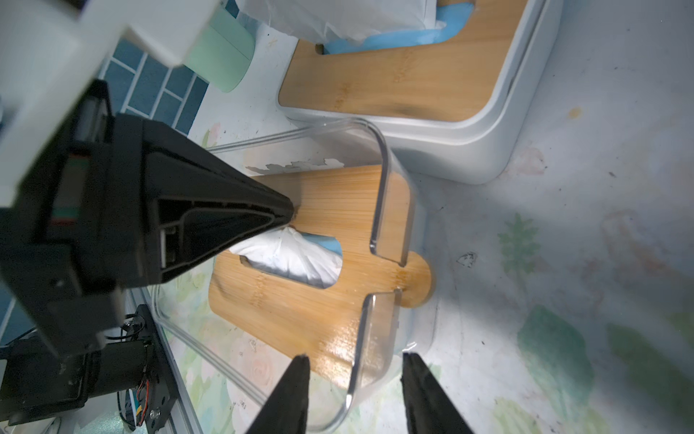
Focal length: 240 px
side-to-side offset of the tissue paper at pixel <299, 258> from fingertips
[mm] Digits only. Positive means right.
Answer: -34
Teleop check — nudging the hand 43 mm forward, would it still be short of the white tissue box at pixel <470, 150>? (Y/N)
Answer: Y.
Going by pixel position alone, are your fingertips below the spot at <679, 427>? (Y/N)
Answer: N.
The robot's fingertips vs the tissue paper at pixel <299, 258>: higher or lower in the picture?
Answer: Lower.
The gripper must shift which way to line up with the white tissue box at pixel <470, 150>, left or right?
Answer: right
